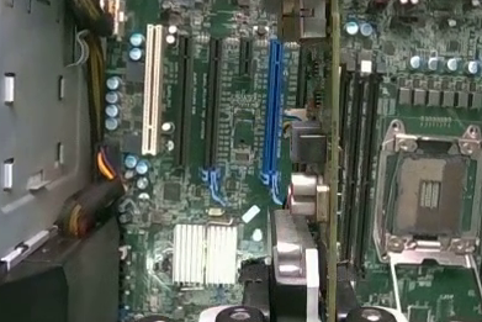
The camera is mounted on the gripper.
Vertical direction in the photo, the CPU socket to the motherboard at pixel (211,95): up.
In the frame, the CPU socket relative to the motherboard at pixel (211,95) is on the right.
